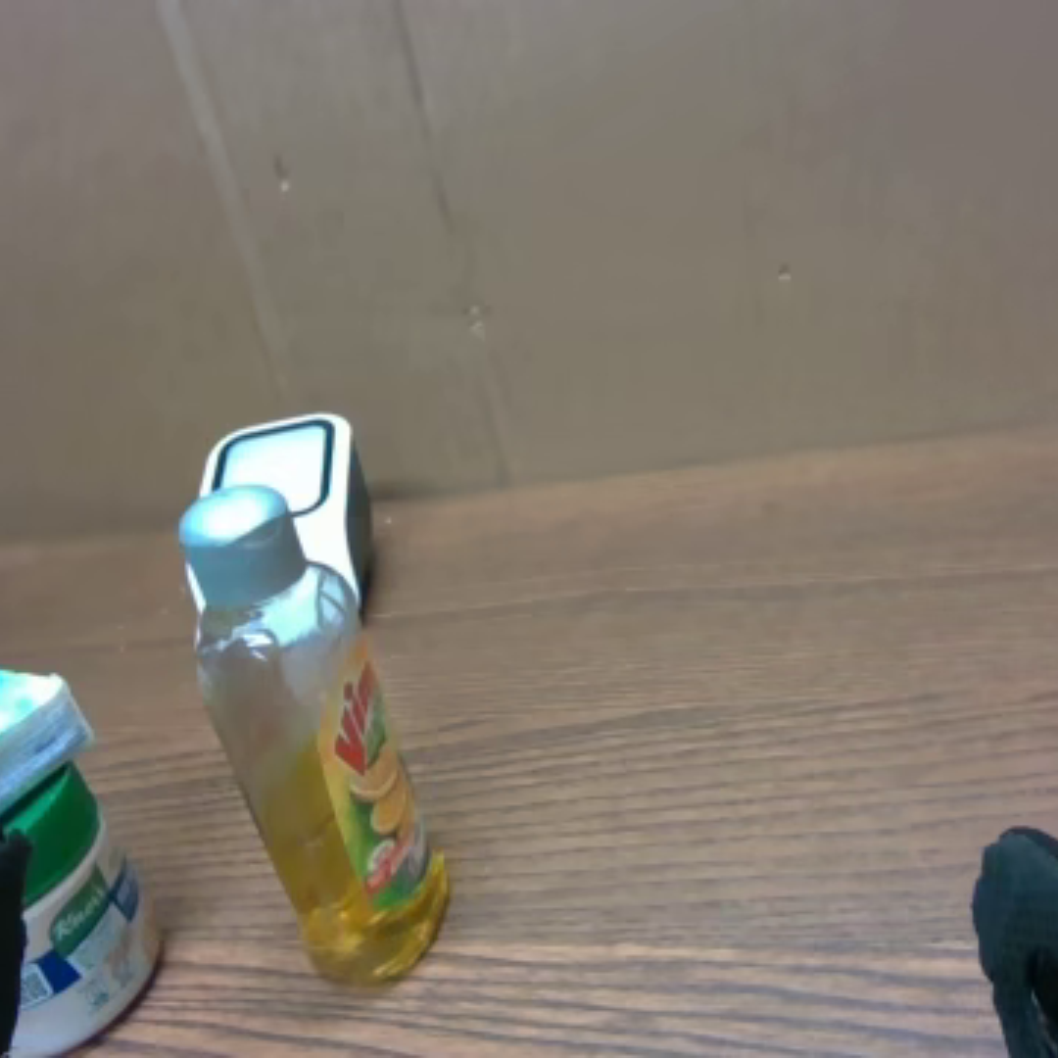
Can you estimate how wide the bottle at column 286, row 674 actually is?
Answer:
4.6 cm
distance camera the bottle at column 286, row 674
Answer:
26.2 cm
